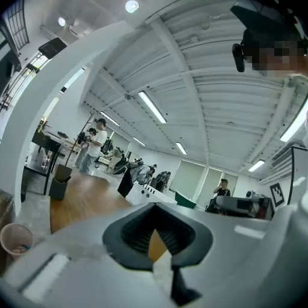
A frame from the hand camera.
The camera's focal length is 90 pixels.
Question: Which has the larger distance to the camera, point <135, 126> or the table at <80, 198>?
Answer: Probably point <135, 126>.

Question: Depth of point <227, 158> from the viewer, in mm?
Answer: Around 3186 mm.

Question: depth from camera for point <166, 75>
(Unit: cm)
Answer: Approximately 152.2 cm.

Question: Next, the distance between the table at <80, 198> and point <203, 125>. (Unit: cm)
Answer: I'd say 269.0 cm.

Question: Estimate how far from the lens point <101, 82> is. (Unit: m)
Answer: 2.244 m from the camera.

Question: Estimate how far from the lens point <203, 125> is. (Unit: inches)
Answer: Approximately 86.1 in.

